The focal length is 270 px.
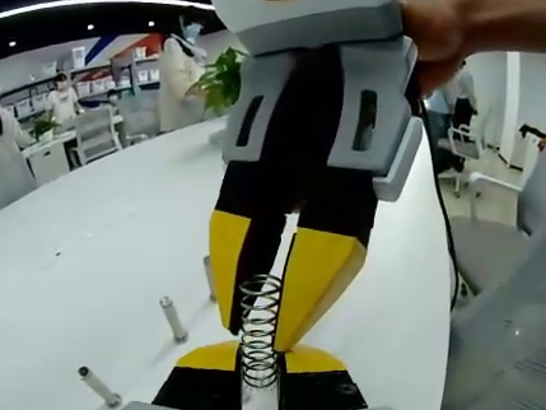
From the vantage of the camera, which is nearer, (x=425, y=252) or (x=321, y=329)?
(x=321, y=329)

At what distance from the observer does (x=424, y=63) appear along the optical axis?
12.4 cm

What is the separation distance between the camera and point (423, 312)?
25.7 centimetres

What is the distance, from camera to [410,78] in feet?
0.285

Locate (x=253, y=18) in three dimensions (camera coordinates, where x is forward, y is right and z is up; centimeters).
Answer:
(9.5, -0.7, 8.0)

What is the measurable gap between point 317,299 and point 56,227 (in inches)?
24.80

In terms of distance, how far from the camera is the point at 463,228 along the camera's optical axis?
88.6 centimetres

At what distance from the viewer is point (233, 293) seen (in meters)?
0.096

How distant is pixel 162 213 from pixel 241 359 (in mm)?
459

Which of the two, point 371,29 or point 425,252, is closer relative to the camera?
point 371,29

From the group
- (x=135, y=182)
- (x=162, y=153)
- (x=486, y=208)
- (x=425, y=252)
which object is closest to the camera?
(x=425, y=252)

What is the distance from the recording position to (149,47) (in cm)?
488.7

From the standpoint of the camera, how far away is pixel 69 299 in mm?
279

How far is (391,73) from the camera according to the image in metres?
0.086

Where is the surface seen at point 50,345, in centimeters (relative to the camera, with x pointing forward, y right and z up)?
(20.6, -26.7, -16.5)

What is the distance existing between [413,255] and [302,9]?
1.189 feet

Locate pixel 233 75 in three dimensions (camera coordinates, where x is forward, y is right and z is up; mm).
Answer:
(707, -110, 373)

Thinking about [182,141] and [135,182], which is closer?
[135,182]

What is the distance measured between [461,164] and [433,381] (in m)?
3.426

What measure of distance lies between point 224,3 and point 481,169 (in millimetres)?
4044

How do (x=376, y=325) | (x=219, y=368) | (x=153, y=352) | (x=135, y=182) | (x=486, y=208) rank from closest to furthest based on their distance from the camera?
(x=219, y=368)
(x=153, y=352)
(x=376, y=325)
(x=135, y=182)
(x=486, y=208)

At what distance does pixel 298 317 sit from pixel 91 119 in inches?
123.82

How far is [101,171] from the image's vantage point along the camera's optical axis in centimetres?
80.8
